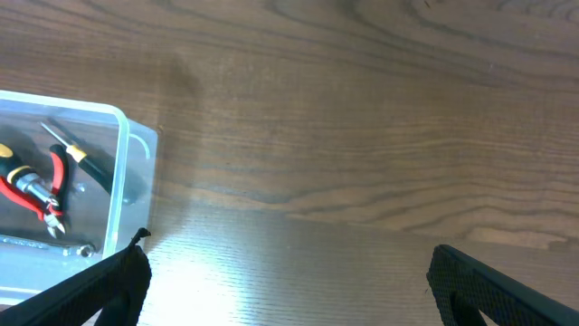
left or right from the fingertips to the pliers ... Left
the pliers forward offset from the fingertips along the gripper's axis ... 0.21 m
